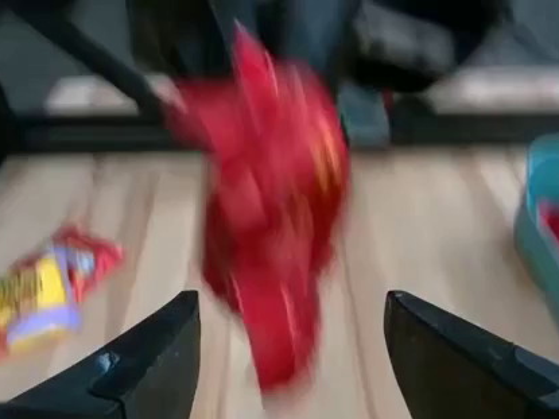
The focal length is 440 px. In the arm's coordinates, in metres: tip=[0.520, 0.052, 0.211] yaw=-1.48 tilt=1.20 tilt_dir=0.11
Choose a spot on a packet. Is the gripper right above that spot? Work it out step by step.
Packet: at (272, 202)
Going straight down, the gripper lands at: (305, 315)
Error right in the picture: about -0.008 m
Error up in the picture: about -0.005 m (measured parallel to the ground, though from here the point appears above the landing spot)
Picture right, in the arm's axes = (cos(yaw), sin(yaw)) = (cos(-1.48), sin(-1.48)) = (0.091, -0.996)
Picture up, in the arm's axes = (-sin(yaw), cos(yaw)) = (0.996, 0.091)
Move = error right * picture right + error up * picture up = -0.008 * (0.091, -0.996) + (-0.005) * (0.996, 0.091) = (-0.006, 0.008) m
New position = tip + move = (0.520, 0.052) + (-0.006, 0.008) = (0.514, 0.060) m
Distance to move = sqrt((-0.006)^2 + 0.008^2) = 0.010 m
Lined up (within 0.02 m)? 0.010 < 0.02, so yes
